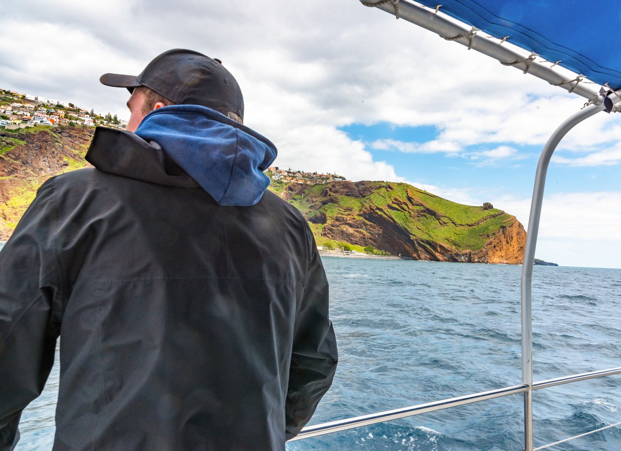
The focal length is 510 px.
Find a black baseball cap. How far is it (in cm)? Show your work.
Position in the image: (186, 80)
Edge pixels: (103, 74), (241, 90)
Apparent span = sqrt((241 - 103)**2 + (90 - 74)**2) = 139 px
Actual span ~ 27.2 cm
Depth = focal length * actual span / apparent span = 510 * 27.2 / 139 = 99.8 cm
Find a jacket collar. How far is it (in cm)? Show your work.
Position in the image: (135, 158)
Edge pixels: (92, 142), (199, 185)
Apparent span = sqrt((199 - 92)**2 + (185 - 142)**2) = 115 px
Actual span ~ 18.5 cm
Depth = focal length * actual span / apparent span = 510 * 18.5 / 115 = 82.0 cm
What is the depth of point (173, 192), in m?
0.848
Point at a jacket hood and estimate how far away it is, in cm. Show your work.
Position in the image: (212, 151)
Edge pixels: (149, 113), (268, 184)
Apparent span = sqrt((268 - 149)**2 + (184 - 113)**2) = 139 px
Actual span ~ 23.9 cm
Depth = focal length * actual span / apparent span = 510 * 23.9 / 139 = 87.7 cm
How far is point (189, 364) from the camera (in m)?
0.793
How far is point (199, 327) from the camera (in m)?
0.806
